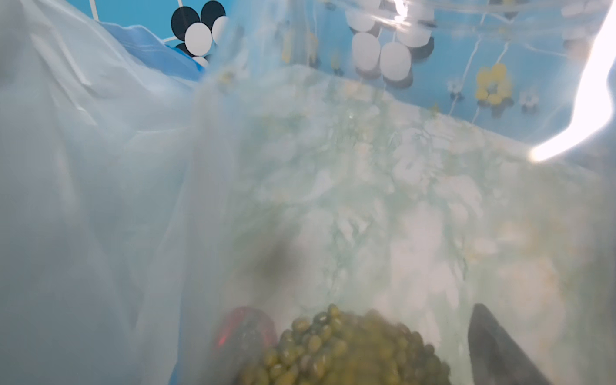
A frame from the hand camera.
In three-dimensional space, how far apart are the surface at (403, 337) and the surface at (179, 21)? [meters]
0.579 metres.
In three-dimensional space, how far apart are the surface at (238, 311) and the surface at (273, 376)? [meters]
0.018 metres.
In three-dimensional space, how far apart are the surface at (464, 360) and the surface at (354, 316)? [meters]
0.032 metres.
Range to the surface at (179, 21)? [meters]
0.504 metres.
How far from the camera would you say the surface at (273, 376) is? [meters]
0.077 metres.
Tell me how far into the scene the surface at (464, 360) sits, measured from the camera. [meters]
0.075 metres.
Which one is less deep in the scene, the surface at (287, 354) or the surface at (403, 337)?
The surface at (403, 337).
